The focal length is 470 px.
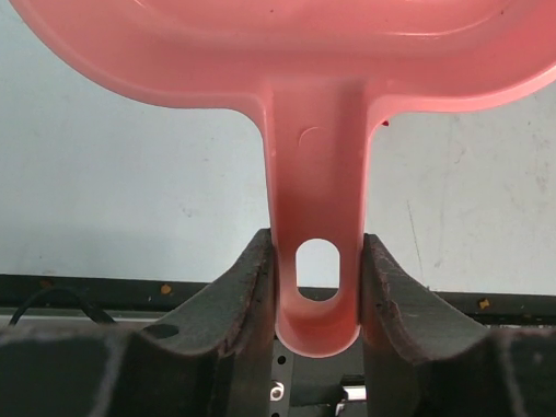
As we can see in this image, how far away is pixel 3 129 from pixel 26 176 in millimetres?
30

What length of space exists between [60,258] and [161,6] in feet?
0.74

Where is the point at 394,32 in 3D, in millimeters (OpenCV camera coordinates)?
(31, -47, 120)

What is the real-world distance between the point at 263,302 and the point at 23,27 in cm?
28.2

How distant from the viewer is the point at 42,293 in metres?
0.31

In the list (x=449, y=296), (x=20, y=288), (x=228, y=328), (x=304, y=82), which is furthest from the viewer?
(x=449, y=296)

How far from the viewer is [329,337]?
13.7 cm

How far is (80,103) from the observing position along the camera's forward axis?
12.10 inches

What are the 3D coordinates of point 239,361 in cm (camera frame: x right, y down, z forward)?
(-0.5, 2.2, 6.8)

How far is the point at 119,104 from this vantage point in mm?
314

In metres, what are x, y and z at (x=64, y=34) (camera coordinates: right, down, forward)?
(-0.047, -0.039, 0.109)

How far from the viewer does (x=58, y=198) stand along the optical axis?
1.006 ft

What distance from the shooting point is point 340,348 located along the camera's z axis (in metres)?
0.14

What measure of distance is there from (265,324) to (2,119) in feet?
0.88

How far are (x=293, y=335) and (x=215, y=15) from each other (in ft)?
0.30

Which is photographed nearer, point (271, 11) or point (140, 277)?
point (271, 11)

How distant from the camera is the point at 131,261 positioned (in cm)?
32.0

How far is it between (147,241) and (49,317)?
0.07 metres

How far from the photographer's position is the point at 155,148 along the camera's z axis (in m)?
0.32

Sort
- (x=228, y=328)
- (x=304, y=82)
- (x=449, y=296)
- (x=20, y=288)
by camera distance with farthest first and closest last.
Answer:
1. (x=449, y=296)
2. (x=20, y=288)
3. (x=304, y=82)
4. (x=228, y=328)

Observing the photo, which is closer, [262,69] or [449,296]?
[262,69]

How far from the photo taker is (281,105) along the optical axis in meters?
0.11

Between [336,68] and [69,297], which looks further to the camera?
[69,297]
